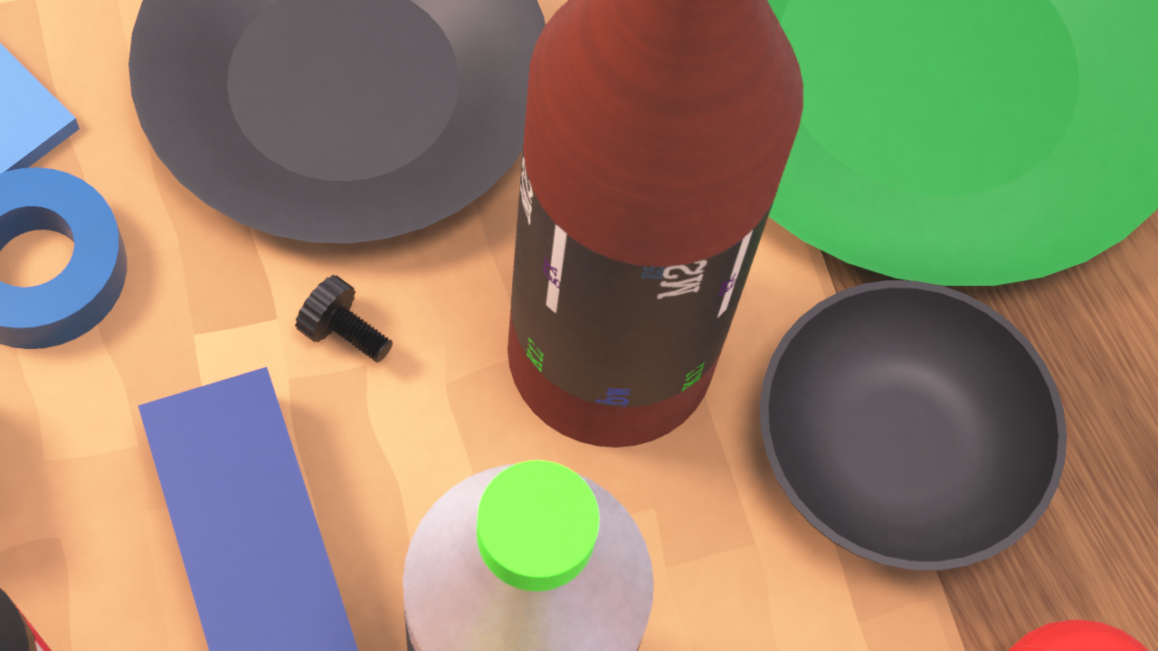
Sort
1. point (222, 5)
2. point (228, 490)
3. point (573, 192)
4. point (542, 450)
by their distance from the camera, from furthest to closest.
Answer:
point (222, 5), point (542, 450), point (228, 490), point (573, 192)

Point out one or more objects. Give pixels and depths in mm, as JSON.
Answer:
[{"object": "bolt", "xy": [339, 319], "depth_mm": 666}, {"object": "bowl", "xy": [913, 425], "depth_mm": 676}]

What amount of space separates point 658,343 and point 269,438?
14.2 centimetres

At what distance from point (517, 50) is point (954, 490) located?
0.759ft

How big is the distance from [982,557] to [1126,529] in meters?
0.072

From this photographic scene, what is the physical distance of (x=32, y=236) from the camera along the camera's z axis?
68.8 cm

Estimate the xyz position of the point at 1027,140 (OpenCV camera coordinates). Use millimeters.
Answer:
(174, -72, 727)

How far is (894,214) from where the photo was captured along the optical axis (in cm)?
70.4

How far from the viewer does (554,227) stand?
539 millimetres

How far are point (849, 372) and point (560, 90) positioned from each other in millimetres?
227

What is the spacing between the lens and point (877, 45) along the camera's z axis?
74.0 cm

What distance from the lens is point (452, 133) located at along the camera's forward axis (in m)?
0.710

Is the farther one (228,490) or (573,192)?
(228,490)

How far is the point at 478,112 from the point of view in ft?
2.332

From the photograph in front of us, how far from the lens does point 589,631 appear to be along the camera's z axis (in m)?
0.491

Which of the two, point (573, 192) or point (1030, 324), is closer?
point (573, 192)

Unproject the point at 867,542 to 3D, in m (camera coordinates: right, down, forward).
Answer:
(0.099, 0.075, 0.647)

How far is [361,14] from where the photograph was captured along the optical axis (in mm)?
731
